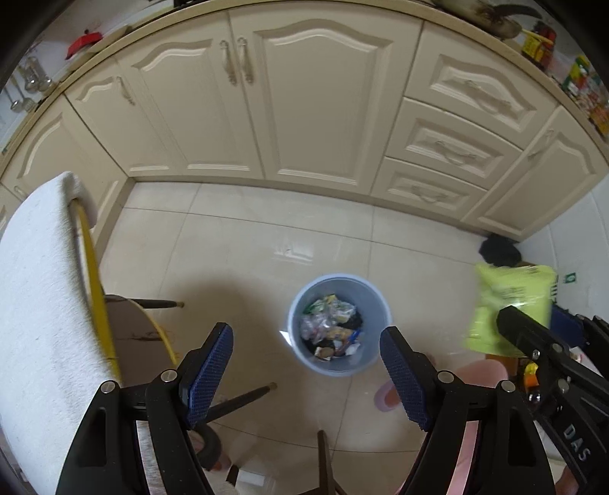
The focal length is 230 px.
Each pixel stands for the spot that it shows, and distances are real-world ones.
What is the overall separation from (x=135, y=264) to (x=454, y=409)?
112.6cm

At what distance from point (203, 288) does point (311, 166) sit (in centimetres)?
58.2

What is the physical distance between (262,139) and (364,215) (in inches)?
18.96

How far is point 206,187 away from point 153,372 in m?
0.871

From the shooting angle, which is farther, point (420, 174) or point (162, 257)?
point (162, 257)

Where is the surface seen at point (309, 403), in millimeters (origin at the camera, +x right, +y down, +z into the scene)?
(14, 440, 701)

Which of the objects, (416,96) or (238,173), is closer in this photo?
(416,96)

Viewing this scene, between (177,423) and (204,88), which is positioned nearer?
(177,423)

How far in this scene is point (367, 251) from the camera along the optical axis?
2.832 ft

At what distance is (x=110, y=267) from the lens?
0.849 metres

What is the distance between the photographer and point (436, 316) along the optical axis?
2.577ft

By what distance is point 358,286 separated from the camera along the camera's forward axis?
1.971 feet

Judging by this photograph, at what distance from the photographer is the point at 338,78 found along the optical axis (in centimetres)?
41.6

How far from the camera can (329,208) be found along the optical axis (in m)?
0.919

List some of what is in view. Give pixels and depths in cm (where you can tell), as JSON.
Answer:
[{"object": "chair leg", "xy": [239, 399], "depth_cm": 49.1}, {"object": "packet", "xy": [510, 300]}, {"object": "white cloth-covered table", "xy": [38, 304]}, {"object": "pale blue bin", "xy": [335, 365]}]

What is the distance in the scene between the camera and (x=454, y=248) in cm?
86.5

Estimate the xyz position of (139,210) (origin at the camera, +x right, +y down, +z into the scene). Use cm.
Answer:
(-81.1, -29.3, 94.1)

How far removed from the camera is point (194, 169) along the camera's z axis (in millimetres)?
860
